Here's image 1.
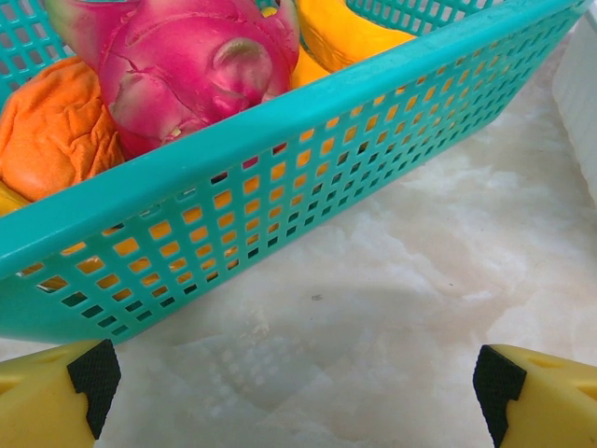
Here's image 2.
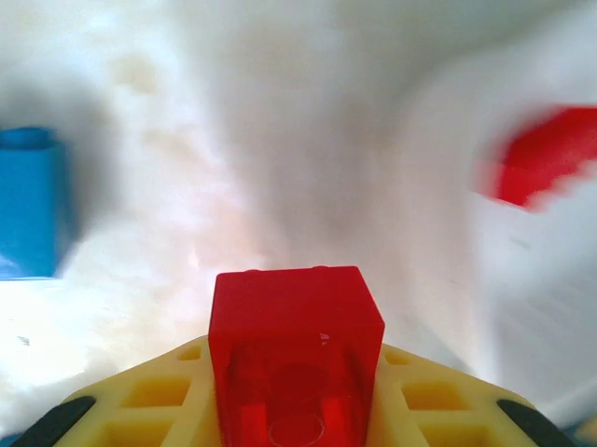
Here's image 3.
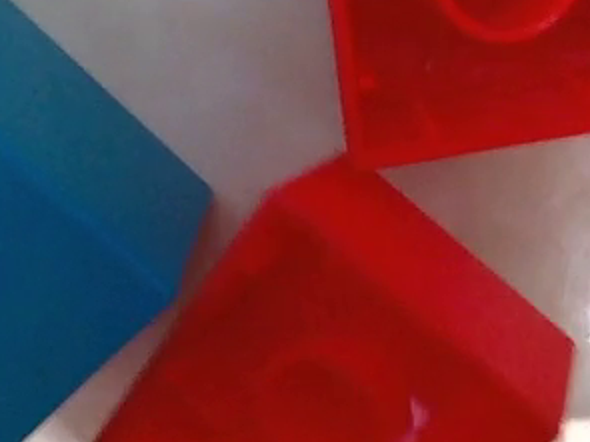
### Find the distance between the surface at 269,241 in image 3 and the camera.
Depth: 0.070 m.

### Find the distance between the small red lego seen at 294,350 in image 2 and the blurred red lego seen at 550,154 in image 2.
My estimate is 0.155 m.

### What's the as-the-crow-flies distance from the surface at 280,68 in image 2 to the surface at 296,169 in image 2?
Best guess: 0.041 m.

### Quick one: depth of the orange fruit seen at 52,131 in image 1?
That's 0.168 m.

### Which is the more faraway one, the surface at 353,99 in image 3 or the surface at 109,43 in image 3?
The surface at 109,43 in image 3 is deeper.

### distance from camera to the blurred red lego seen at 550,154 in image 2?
Looks like 0.158 m.

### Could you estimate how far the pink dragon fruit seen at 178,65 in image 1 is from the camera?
I'd estimate 0.150 m.

